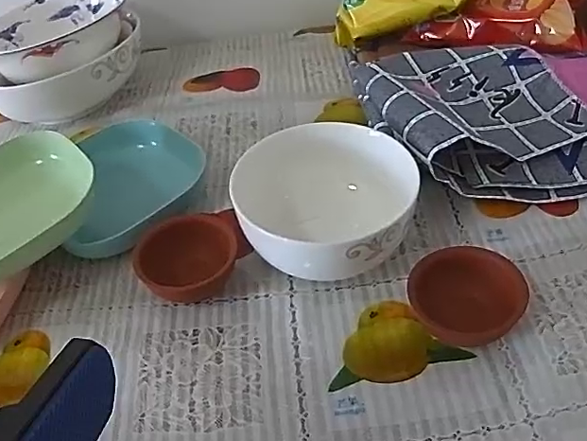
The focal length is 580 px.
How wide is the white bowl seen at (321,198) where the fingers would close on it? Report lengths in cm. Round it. 12 centimeters
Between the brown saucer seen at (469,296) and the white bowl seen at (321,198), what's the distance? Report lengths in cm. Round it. 13 centimeters
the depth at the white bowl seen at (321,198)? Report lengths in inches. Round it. 17 inches
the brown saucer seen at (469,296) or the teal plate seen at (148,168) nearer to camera The brown saucer
